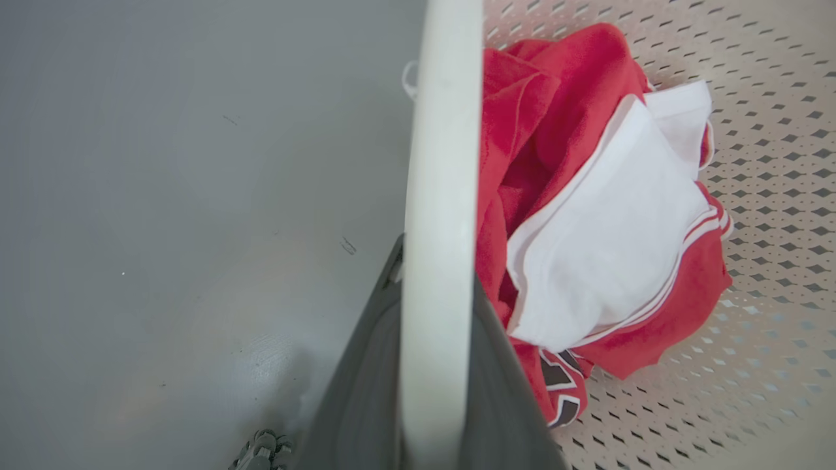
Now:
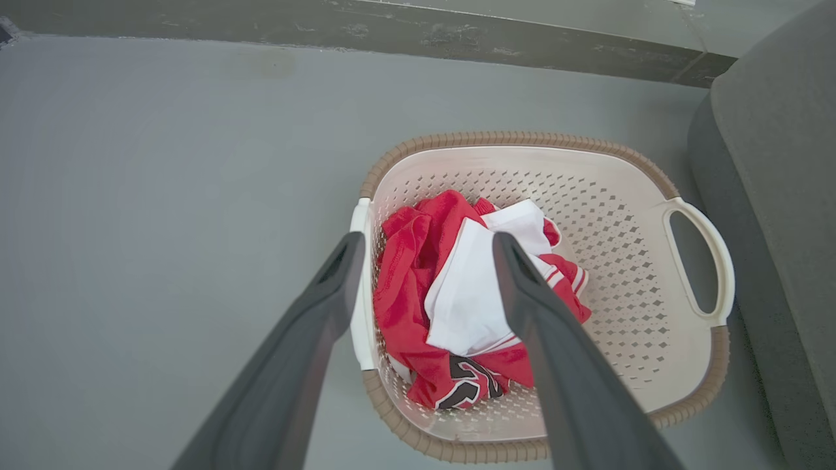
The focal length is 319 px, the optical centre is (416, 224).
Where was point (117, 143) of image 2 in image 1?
out of view
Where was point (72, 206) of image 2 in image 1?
out of view
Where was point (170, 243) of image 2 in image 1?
out of view
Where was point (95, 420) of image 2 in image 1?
[118, 121]
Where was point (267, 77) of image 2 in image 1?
out of view
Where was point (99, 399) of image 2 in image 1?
[120, 105]
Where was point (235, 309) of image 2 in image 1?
[236, 45]
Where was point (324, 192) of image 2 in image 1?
out of view
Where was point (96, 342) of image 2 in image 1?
[112, 58]
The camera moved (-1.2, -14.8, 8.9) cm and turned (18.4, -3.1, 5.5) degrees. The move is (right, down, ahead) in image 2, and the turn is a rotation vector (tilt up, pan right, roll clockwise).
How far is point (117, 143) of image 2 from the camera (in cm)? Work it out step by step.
In image 1: out of view, so can't triangulate
Depth ≈ 35.5 cm
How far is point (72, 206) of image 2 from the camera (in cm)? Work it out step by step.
In image 1: out of view, so can't triangulate
Depth ≈ 32.4 cm
